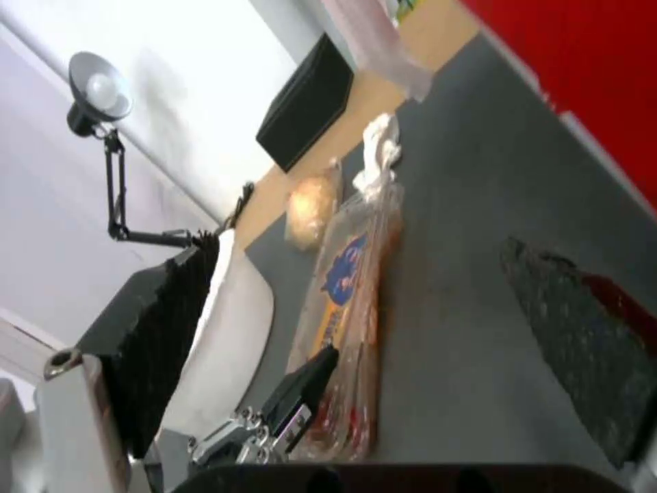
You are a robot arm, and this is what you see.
Q1. Say the depth of pixel (217, 163). No need to be exact.
A1. It's roughly 100 cm from the lens.

Q2. Say the depth of pixel (213, 118). No need to be exact.
A2. It's roughly 91 cm from the lens.

Q3. Say the depth of pixel (333, 312). No need to be exact.
A3. It's roughly 30 cm from the lens.

Q4. Say the depth of pixel (265, 233). No need to be exact.
A4. It's roughly 69 cm from the lens.

